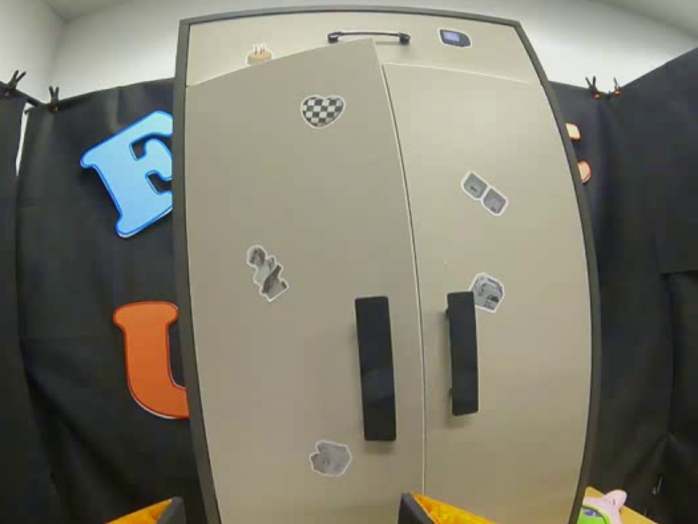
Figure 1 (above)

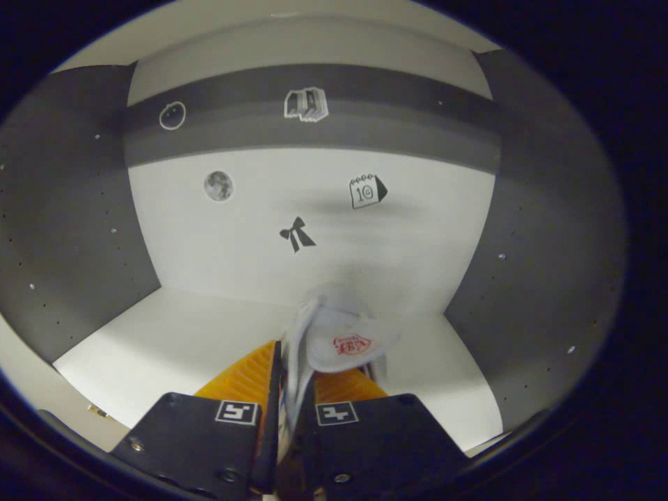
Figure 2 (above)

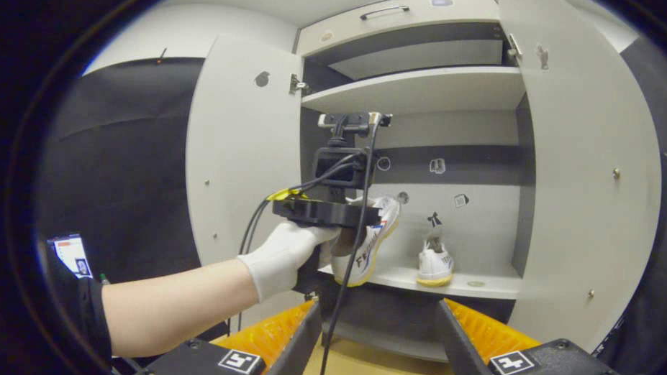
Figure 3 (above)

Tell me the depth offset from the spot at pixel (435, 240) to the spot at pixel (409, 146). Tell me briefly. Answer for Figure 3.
It's 157 millimetres farther away.

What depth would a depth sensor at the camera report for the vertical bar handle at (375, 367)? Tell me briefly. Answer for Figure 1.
About 390 millimetres from the camera.

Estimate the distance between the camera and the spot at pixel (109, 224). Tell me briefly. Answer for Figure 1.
929 millimetres.

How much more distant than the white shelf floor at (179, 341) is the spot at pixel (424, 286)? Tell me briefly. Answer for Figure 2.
About 89 millimetres.

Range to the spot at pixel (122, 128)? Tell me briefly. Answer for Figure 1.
Roughly 963 millimetres from the viewpoint.

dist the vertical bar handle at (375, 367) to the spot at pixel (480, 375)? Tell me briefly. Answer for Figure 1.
Best guess: 126 millimetres.

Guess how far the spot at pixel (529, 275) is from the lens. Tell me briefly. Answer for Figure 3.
It's roughly 220 millimetres from the lens.

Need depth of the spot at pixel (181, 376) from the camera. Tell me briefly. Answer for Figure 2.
Approximately 149 millimetres.

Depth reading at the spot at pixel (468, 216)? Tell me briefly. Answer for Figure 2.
The camera is 233 millimetres from the spot at pixel (468, 216).

